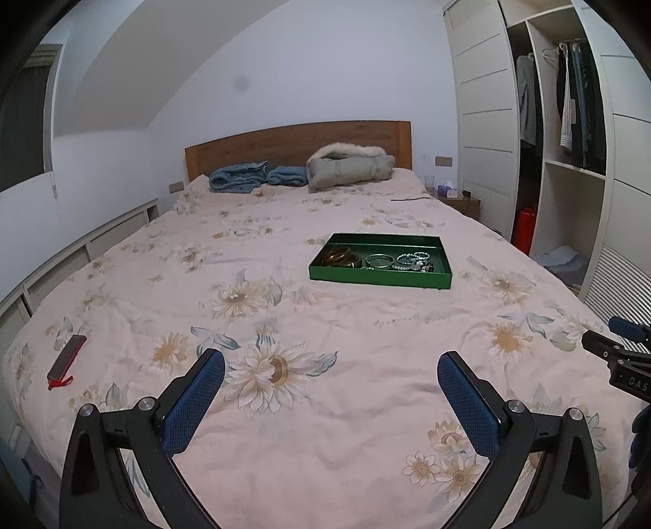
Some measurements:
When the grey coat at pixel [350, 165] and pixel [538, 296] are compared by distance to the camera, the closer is pixel [538, 296].
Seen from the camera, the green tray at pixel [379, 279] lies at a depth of 49 centimetres.
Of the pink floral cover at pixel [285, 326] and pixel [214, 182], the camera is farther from pixel [214, 182].
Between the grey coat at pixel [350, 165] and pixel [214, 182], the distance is 91 centimetres.
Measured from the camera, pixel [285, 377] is 31 centimetres away.
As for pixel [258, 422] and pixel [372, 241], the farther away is pixel [372, 241].
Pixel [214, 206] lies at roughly 142 centimetres from the camera.
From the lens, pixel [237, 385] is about 29 centimetres away.
